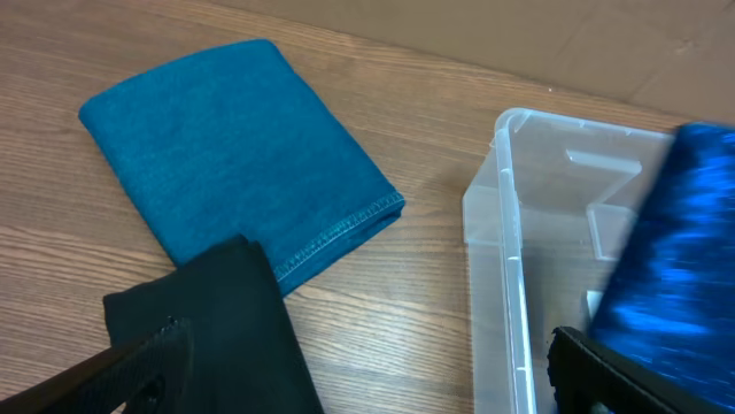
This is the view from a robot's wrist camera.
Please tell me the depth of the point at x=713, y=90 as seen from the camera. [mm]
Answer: 552
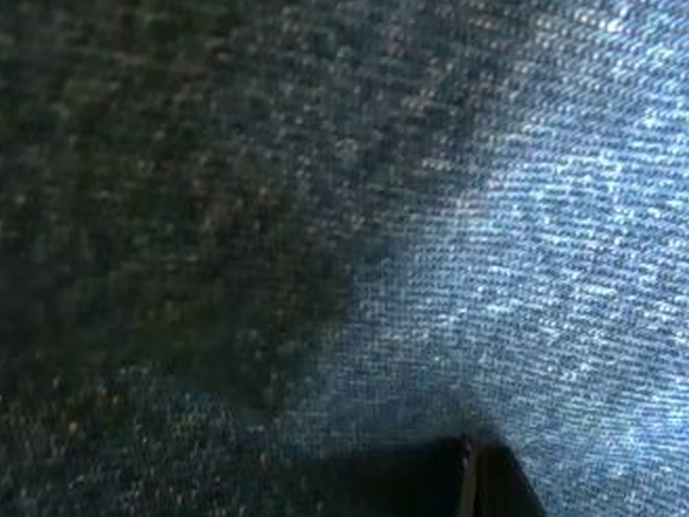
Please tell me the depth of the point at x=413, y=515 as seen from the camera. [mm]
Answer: 71
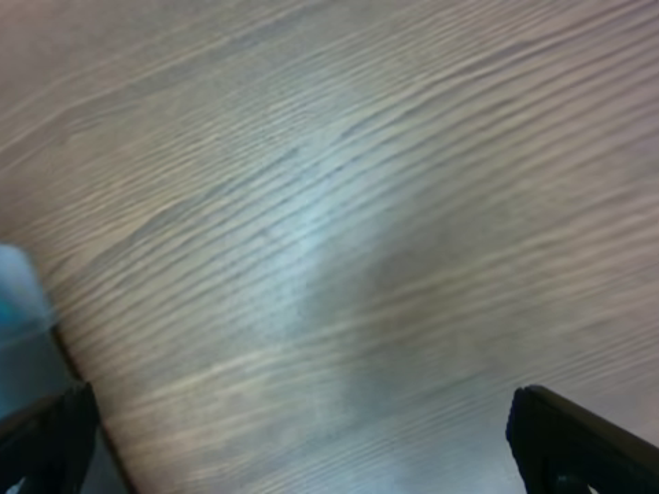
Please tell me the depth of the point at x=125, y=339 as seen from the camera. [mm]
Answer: 324
